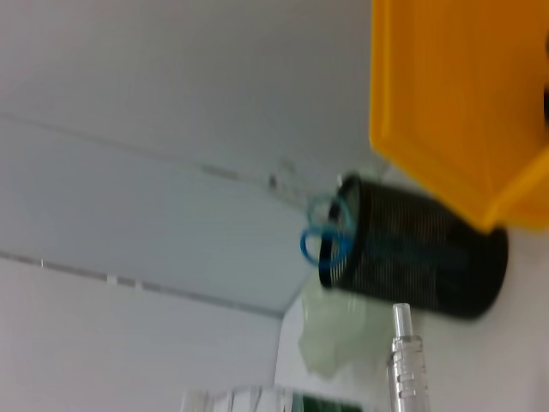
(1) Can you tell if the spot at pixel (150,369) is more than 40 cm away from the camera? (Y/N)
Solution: Y.
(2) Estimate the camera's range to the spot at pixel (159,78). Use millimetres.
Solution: 536
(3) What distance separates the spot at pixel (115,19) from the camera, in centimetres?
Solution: 48.3
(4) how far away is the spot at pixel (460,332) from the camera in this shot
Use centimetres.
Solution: 37.5
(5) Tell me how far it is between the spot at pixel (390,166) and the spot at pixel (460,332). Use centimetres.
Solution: 26.9
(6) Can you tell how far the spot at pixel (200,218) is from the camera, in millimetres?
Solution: 750
